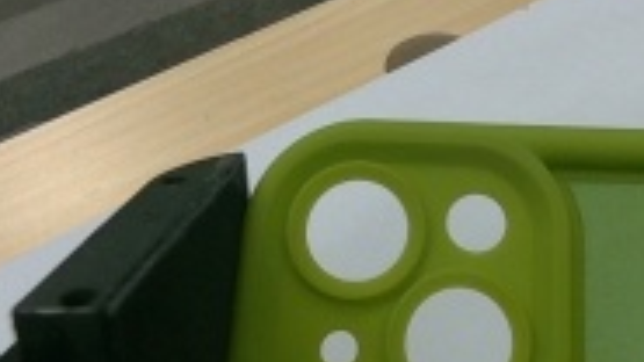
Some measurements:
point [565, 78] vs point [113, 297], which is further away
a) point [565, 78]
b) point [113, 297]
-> a
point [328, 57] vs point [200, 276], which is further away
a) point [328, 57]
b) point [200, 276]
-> a
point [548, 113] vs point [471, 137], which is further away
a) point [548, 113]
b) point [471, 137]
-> a
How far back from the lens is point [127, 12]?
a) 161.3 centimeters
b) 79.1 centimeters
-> a
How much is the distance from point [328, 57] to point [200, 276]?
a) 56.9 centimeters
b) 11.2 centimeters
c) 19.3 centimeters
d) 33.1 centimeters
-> d
